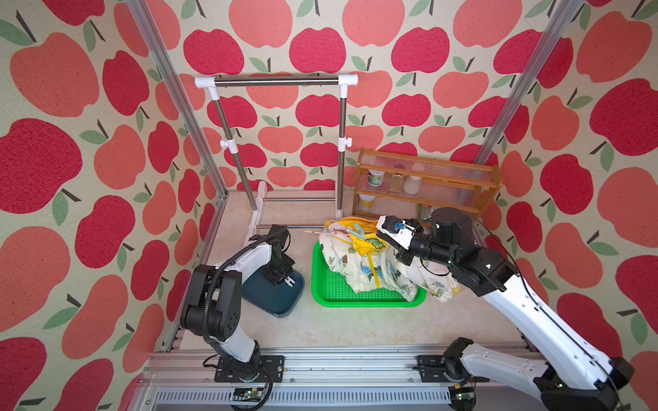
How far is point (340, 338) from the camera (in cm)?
81.1
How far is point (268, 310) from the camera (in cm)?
80.3
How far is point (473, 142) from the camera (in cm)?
106.4
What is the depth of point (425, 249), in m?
0.545
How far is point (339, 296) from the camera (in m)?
0.897
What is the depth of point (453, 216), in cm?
48.3
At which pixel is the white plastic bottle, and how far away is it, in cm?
(412, 184), 100.8 cm
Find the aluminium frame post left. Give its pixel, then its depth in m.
(203, 144), 1.038 m
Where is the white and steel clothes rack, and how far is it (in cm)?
(228, 143), 82.0 cm
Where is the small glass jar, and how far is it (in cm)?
(396, 178), 97.0 cm
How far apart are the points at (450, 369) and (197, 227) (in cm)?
101.7
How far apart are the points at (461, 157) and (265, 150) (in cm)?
86.9
